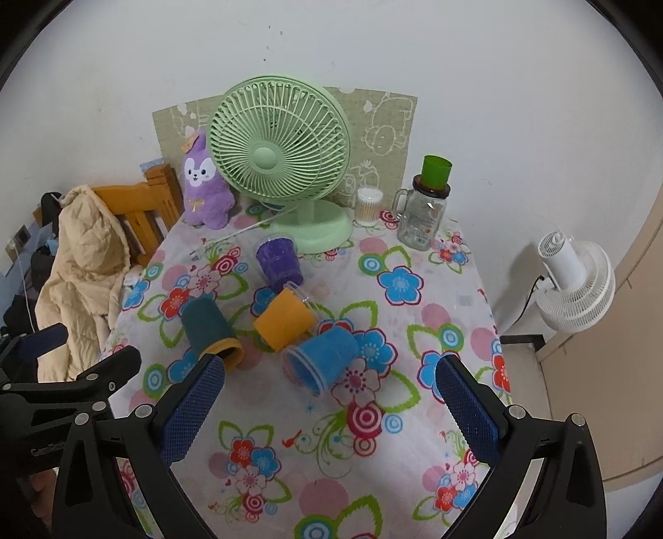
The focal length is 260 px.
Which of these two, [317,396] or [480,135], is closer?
[317,396]

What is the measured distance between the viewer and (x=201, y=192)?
478mm

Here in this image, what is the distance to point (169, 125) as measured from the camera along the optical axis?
0.437 meters

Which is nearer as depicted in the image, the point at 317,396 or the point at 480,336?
the point at 317,396

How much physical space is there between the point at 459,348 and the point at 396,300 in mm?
136

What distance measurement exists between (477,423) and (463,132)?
57.2 centimetres

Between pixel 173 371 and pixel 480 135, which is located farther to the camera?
pixel 480 135

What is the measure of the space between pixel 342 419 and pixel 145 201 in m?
0.715

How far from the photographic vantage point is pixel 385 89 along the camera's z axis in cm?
38.5

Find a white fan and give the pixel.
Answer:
(574,282)

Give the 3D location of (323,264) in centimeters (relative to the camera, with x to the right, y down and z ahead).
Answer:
(-1.2, -3.6, 47.6)

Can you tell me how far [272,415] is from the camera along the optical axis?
30.0 centimetres

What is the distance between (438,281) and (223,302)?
1.289 ft

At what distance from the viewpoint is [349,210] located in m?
0.593

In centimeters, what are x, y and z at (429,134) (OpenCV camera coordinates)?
(21.4, -31.8, 44.7)

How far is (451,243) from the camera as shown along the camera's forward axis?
1.734ft

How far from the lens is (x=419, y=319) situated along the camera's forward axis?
400mm

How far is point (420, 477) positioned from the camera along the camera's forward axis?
9.51 inches
